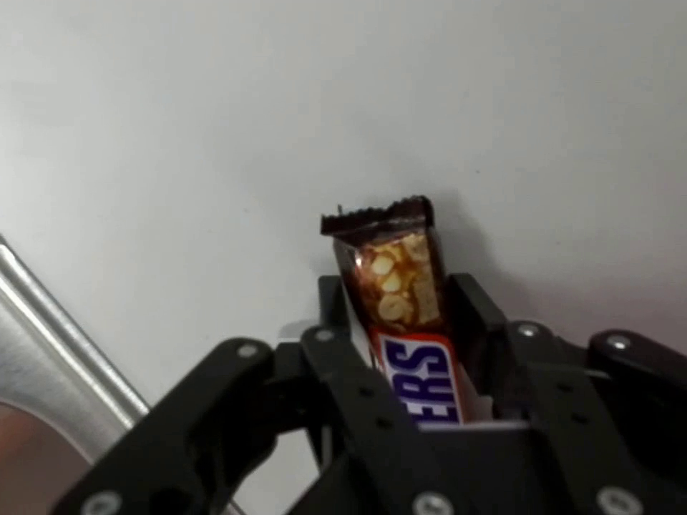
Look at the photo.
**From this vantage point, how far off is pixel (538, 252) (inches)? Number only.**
6.9

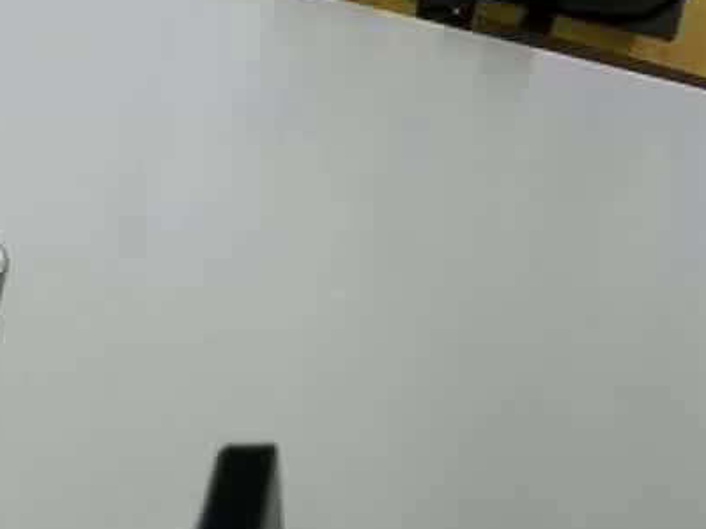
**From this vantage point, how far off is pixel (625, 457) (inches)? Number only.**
18.0

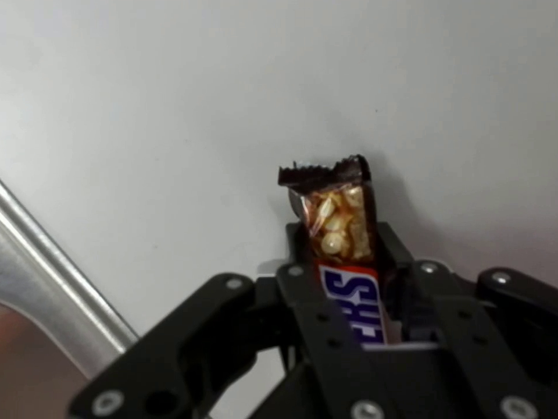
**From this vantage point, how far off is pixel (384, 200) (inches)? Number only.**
6.8

